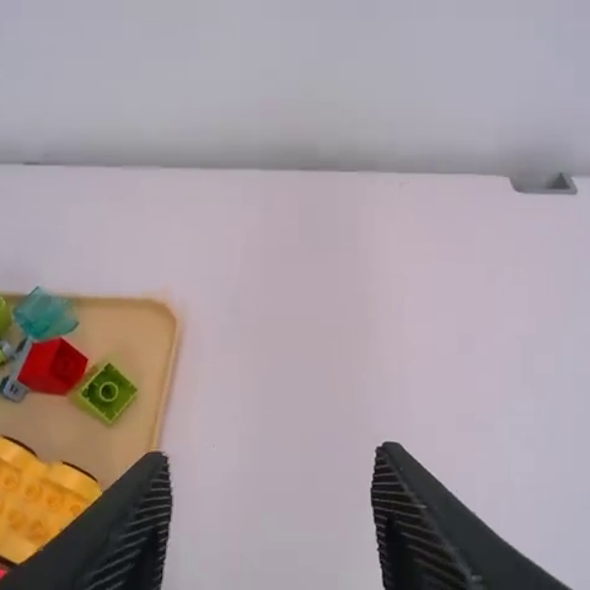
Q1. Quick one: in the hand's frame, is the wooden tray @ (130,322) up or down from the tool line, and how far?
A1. Move 11.8 cm down.

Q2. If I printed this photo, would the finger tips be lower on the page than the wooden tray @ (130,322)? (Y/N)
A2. Y.

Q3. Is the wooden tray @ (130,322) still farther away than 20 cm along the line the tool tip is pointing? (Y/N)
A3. Y

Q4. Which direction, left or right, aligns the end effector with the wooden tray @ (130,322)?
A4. Should be left.

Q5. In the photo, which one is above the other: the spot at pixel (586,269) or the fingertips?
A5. In the photo, the spot at pixel (586,269) is above the fingertips.

